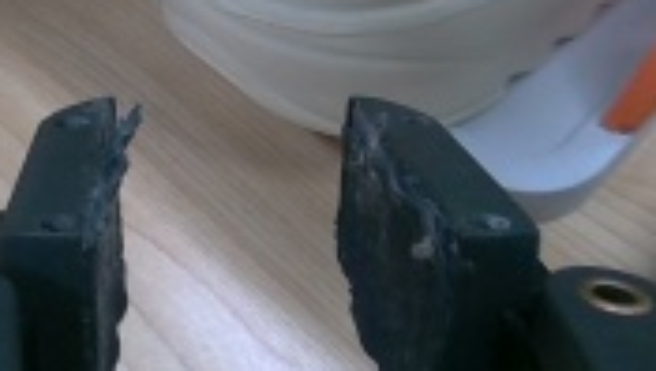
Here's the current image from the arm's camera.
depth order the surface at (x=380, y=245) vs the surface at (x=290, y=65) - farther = surface at (x=290, y=65)
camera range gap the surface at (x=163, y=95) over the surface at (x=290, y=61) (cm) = 4
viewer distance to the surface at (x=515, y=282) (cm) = 8
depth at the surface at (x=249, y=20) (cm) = 16
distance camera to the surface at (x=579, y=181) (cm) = 18
